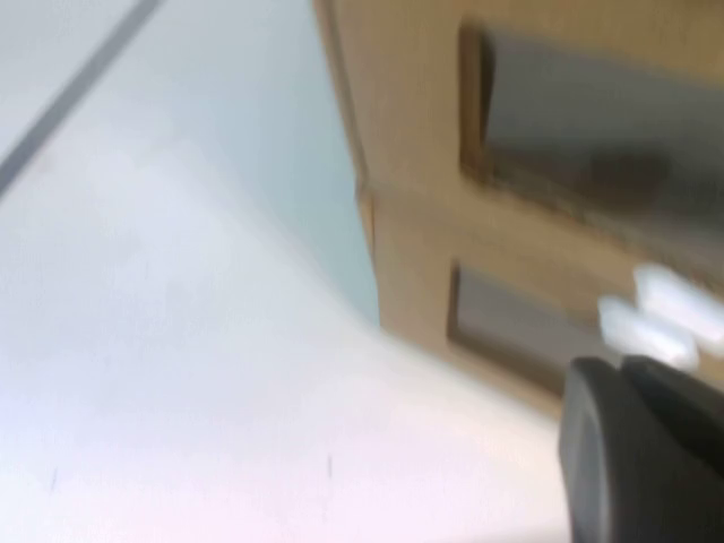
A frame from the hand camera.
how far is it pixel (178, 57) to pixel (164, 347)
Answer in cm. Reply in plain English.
As the crow flies, pixel (178, 57) to pixel (164, 347) is 32.2 centimetres.

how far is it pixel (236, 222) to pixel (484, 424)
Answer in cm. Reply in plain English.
As the crow flies, pixel (236, 222) to pixel (484, 424) is 24.4 centimetres.

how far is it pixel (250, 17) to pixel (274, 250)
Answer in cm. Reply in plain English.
As the crow flies, pixel (250, 17) to pixel (274, 250) is 29.4 centimetres.

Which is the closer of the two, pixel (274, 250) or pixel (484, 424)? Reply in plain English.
Out of pixel (274, 250) and pixel (484, 424), closest to the camera is pixel (484, 424).

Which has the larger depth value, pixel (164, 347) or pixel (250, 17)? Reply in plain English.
For pixel (164, 347) versus pixel (250, 17), the deeper object is pixel (250, 17).

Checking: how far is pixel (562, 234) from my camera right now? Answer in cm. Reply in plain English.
From the lens, pixel (562, 234) is about 25.5 centimetres away.

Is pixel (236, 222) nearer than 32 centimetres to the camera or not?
no

